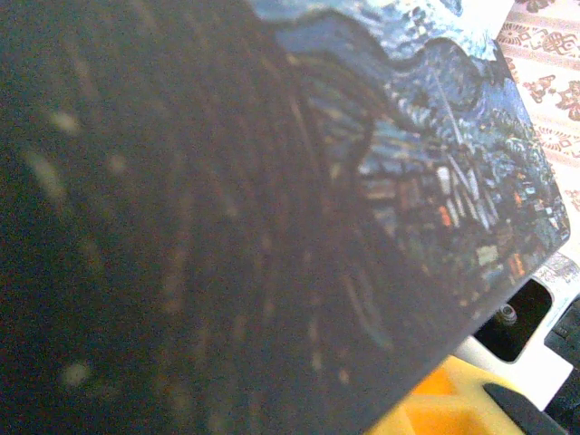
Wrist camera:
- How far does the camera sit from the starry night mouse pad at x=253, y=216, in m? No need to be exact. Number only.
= 0.05
